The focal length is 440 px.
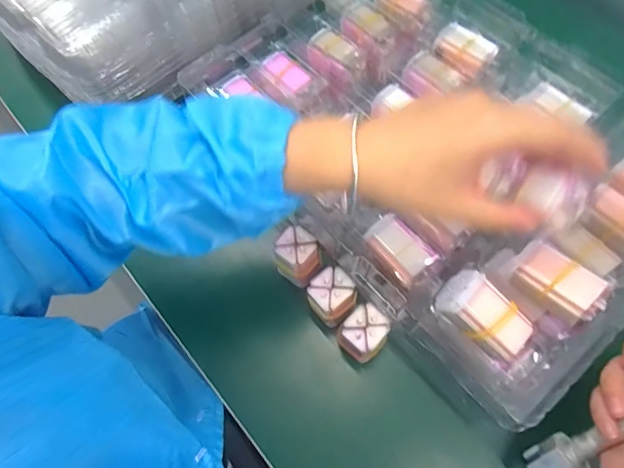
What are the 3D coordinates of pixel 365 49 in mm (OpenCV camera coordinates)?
(55, -190, 453)

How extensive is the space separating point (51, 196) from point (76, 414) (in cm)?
11.5

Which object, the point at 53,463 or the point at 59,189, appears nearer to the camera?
the point at 53,463

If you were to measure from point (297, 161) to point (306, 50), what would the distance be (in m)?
0.245

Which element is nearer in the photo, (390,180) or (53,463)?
(53,463)

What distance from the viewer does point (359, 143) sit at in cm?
26.0

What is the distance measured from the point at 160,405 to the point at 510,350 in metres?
0.228

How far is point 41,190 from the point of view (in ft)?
0.778

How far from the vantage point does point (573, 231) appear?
1.176 feet

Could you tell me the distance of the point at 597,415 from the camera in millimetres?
294

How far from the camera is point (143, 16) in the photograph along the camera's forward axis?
42.4cm

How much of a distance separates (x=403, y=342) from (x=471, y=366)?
0.264 ft

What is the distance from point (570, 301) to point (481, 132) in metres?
0.141

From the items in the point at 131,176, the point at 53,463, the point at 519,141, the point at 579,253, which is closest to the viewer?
the point at 53,463

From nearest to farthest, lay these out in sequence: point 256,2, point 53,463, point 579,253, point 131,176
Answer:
point 53,463, point 131,176, point 579,253, point 256,2

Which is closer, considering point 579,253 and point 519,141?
point 519,141

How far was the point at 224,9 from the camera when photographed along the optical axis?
1.591 ft

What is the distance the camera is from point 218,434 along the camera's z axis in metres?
0.334

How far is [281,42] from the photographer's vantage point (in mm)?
462

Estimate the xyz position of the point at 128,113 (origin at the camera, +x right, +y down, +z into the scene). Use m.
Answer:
(-0.124, -0.081, 0.297)

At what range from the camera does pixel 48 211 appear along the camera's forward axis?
24.1 centimetres

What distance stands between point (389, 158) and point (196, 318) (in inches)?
12.14

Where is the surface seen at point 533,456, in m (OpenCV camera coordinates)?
(0.162, 0.163, 0.323)
